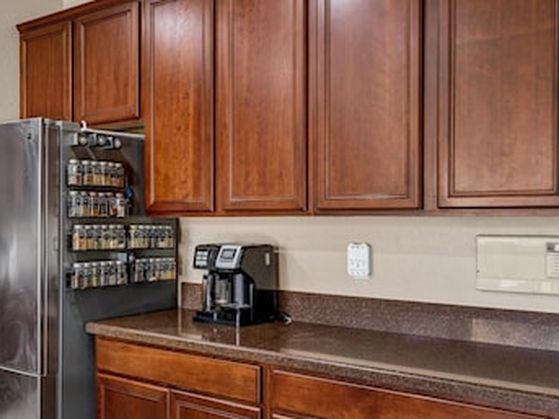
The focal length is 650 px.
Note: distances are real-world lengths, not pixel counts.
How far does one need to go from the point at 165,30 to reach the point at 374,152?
1174 mm

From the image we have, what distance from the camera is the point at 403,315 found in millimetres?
2654

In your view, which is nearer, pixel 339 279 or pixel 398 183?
pixel 398 183

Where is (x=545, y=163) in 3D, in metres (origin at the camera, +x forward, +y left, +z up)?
(2.11, -0.79, 0.14)

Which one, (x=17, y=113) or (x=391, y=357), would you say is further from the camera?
(x=17, y=113)

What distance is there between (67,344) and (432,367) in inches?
59.1

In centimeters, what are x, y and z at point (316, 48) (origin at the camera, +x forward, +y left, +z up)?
(252, -13, 61)

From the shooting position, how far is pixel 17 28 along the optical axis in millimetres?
3553

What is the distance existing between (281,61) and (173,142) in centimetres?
62

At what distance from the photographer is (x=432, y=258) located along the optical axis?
2622 mm

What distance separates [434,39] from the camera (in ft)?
7.57

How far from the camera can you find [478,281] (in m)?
2.50

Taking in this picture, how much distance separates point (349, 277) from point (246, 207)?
53 centimetres

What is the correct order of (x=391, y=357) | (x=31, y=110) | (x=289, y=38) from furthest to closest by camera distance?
(x=31, y=110) > (x=289, y=38) > (x=391, y=357)

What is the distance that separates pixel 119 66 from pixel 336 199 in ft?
4.36

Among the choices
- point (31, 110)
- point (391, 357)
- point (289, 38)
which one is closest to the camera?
point (391, 357)

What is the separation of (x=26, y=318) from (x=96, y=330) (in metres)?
0.30

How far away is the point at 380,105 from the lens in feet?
7.84

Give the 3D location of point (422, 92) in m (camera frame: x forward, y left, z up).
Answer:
(2.31, -0.48, 0.40)

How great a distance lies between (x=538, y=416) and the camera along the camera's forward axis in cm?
181

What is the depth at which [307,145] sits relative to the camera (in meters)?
2.54

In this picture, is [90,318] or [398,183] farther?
[90,318]

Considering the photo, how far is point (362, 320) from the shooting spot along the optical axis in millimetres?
2743
